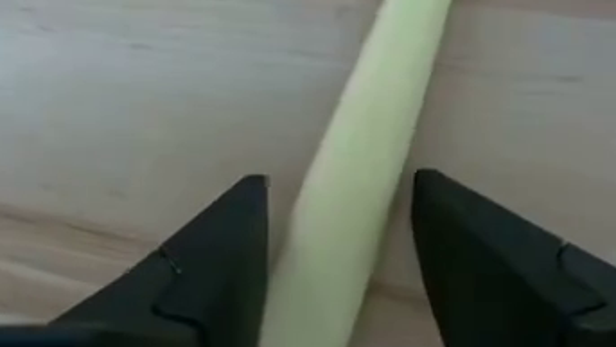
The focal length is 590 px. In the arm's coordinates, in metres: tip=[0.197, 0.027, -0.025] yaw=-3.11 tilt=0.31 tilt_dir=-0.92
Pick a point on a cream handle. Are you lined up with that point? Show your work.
Cream handle: pixel (329, 236)
Spot straight below the gripper: (355, 202)
Offset right in the image ≈ -0.002 m
Offset up in the image ≈ 0.000 m
Image right, in the arm's axes = (cos(yaw), sin(yaw)) = (cos(-3.11), sin(-3.11)) = (-1.000, -0.032)
Image up, in the arm's axes = (-sin(yaw), cos(yaw)) = (0.032, -1.000)
Move = offset right × image right + offset up × image up = -0.002 × (-1.000, -0.032) + 0.000 × (0.032, -1.000) = (0.002, 0.000) m
New position = tip + move = (0.197, 0.027) + (0.002, 0.000) = (0.199, 0.027) m
Distance to move = √(0.002² + 0.000²) = 0.002 m
Lined up (within 0.02 m)? 0.002 < 0.02, so yes
